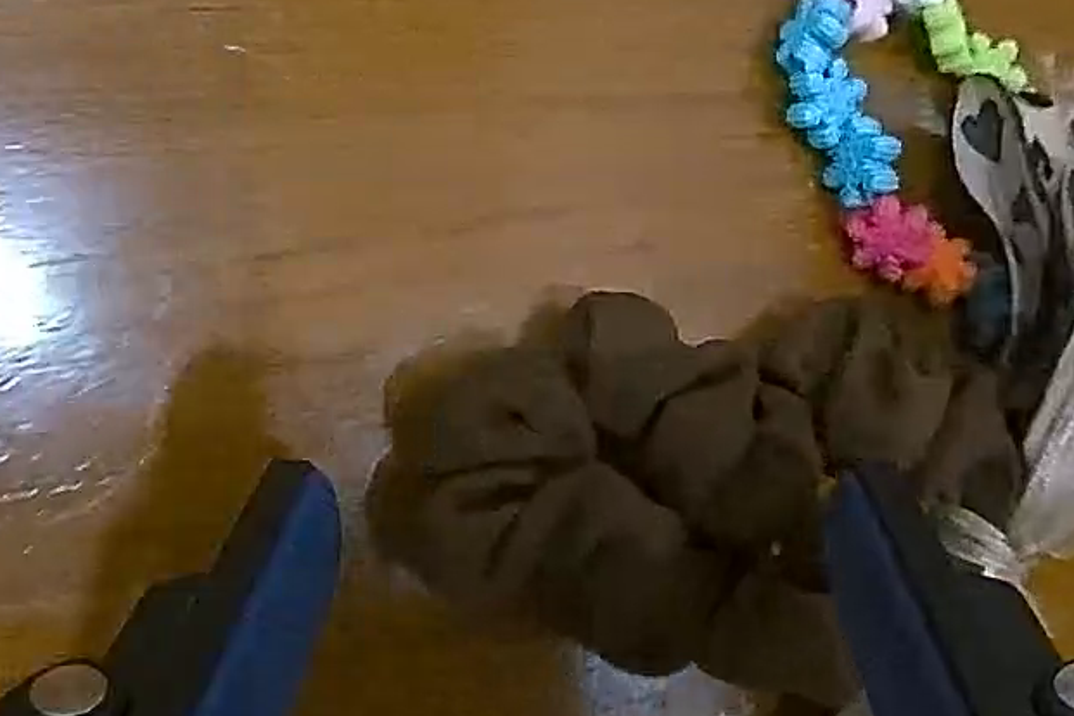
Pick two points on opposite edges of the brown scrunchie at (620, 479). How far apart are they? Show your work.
Physical size ≈ 4.2 cm
Opposite edges: (663, 671), (718, 340)
Size in pixels = √((718 - 663)² + (671 - 340)²) = 336 px
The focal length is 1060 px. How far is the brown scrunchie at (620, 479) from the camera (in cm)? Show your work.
Depth = focal length · physical size / size in pixels = 1060 · 4.2 / 336 = 13.2 cm
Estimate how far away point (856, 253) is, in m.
0.158
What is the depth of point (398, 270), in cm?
14.0
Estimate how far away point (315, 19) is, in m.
0.142
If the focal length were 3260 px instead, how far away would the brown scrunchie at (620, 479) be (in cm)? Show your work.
Depth = focal length · physical size / size in pixels = 3260 · 4.2 / 336 = 40.8 cm
